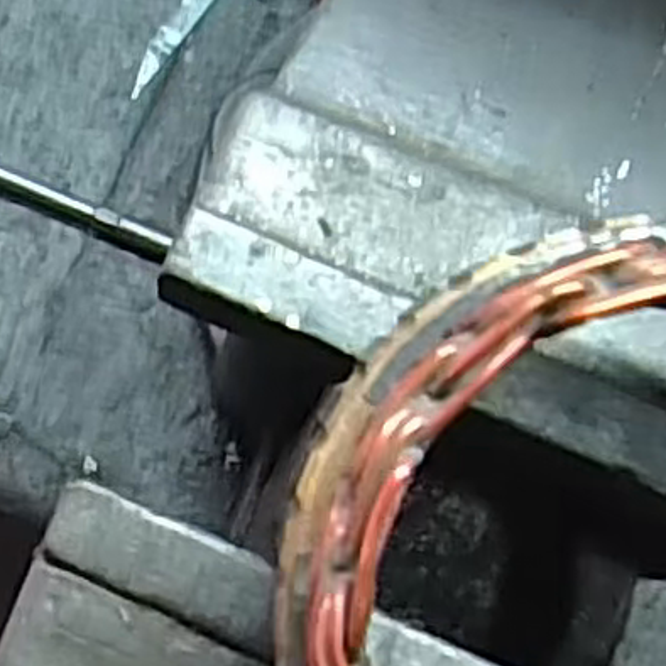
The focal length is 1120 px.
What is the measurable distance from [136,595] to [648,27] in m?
0.176

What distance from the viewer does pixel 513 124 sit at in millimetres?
246

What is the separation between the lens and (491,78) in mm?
249

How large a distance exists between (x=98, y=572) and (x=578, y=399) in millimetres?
95

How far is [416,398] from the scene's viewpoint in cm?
15.9

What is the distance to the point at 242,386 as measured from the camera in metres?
0.483

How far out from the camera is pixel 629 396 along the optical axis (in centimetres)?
22.7

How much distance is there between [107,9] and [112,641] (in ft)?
1.210

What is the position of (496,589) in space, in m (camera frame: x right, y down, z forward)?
(0.043, 0.069, 0.337)

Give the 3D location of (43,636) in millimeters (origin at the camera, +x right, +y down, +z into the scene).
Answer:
(-53, 54, 207)

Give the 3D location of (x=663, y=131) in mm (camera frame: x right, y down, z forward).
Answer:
(71, -45, 254)

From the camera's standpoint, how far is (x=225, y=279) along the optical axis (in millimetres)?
219

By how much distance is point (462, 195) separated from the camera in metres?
0.233

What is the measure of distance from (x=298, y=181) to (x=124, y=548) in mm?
79

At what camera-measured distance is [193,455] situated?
18.85 inches

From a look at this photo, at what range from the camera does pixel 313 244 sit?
8.86 inches
